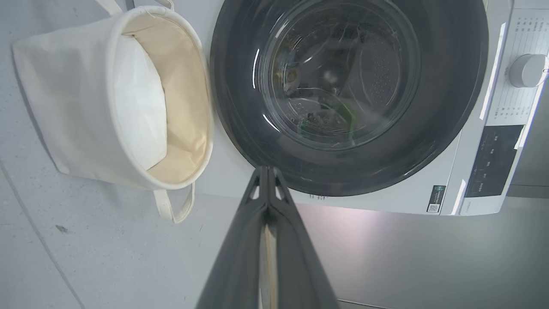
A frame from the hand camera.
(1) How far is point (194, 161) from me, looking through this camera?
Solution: ~36.7 centimetres
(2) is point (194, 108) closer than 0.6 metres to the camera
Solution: yes
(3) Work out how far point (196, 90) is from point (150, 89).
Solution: ~6.7 centimetres
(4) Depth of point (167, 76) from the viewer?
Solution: ~31.8 centimetres
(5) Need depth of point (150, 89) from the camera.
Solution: ~30.2 centimetres
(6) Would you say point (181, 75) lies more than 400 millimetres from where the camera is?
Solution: no
